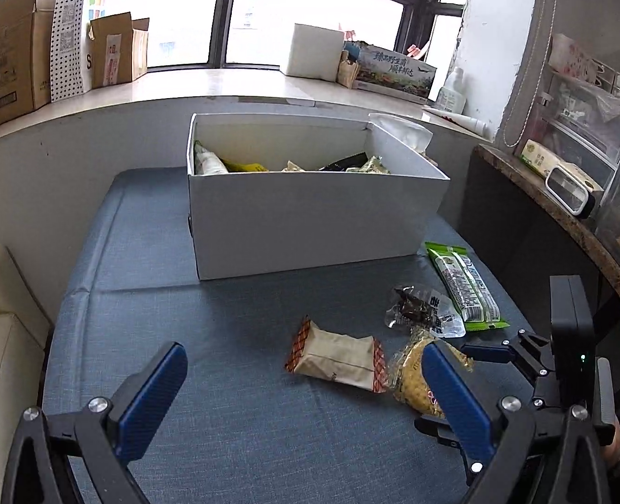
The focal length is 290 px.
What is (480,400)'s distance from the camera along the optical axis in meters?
0.067

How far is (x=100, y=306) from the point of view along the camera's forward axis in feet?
0.746

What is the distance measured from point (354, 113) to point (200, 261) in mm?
425

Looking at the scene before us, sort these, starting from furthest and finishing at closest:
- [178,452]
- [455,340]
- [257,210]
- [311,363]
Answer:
[455,340] → [257,210] → [311,363] → [178,452]

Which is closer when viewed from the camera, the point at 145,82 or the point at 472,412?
the point at 472,412

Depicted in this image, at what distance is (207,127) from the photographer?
360 mm

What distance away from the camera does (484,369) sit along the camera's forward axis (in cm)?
25.0

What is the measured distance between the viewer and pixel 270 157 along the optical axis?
1.391ft

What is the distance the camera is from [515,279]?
114.0 cm

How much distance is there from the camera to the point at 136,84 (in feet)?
1.687

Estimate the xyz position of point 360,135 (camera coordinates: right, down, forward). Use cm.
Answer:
(8.6, -19.8, 45.1)

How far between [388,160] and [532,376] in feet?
1.167

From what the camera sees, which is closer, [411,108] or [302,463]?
[302,463]

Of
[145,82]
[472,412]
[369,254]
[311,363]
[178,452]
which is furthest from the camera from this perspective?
[145,82]

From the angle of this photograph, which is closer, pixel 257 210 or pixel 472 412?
pixel 472 412

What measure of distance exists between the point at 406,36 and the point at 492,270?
113.1cm

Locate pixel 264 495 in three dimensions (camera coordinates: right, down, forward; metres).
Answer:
(-0.032, 0.170, 0.143)

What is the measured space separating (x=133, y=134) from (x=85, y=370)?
0.403 meters

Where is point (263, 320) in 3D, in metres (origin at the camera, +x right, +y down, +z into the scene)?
(-0.044, 0.064, 0.260)

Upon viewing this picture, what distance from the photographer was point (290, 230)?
0.276 meters

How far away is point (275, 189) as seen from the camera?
23.9cm

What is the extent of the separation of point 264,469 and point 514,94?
0.940 m

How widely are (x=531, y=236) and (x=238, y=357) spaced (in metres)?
1.361
